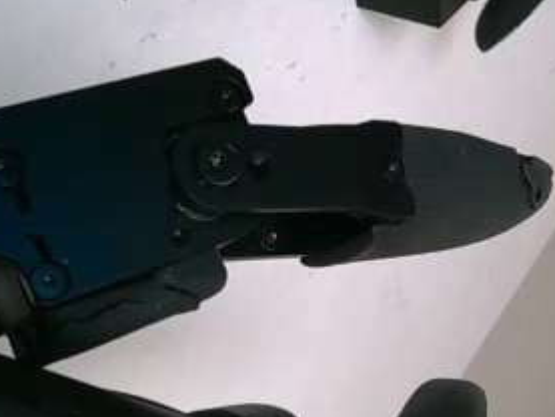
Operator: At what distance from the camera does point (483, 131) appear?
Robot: Point (483, 131) sits about 48.1 centimeters away.
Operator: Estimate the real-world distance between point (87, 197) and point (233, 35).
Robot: Roughly 20.2 centimeters.
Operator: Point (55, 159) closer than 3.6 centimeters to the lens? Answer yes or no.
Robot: No.
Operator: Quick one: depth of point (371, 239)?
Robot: Approximately 10.4 centimeters.
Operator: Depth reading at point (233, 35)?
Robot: Close to 27.5 centimeters.
